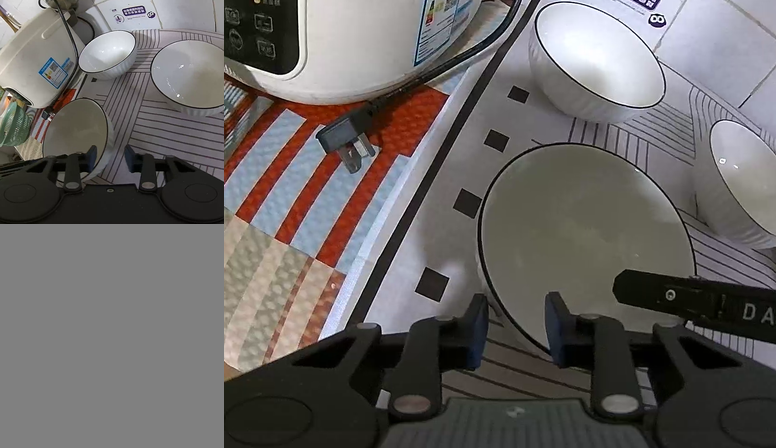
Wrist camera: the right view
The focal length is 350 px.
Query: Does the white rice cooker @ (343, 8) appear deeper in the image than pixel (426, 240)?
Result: No.
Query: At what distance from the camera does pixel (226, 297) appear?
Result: The camera is 0.157 m from pixel (226, 297).
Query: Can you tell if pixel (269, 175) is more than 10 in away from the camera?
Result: No.
